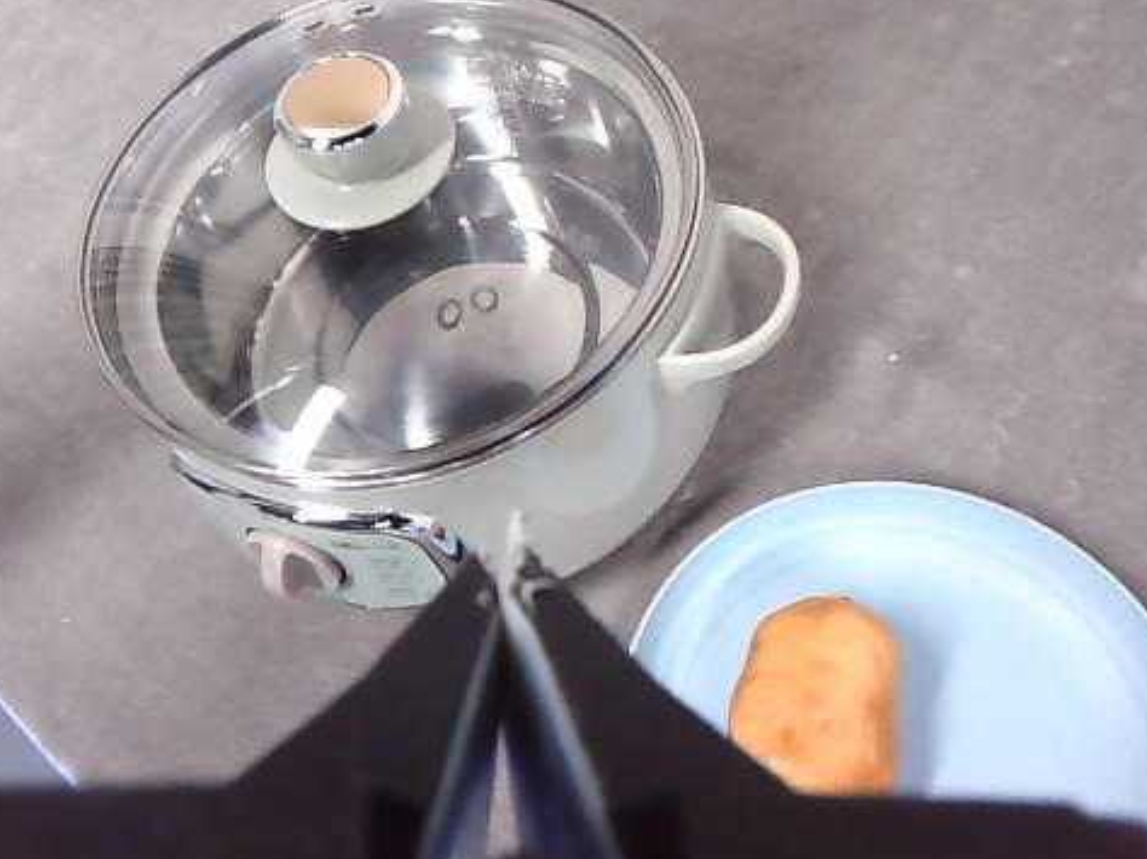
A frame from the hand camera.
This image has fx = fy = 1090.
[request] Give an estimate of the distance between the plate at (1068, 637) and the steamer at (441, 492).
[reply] 24.0 cm.
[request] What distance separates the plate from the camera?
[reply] 40.6 cm.
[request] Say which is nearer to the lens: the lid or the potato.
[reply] The potato.
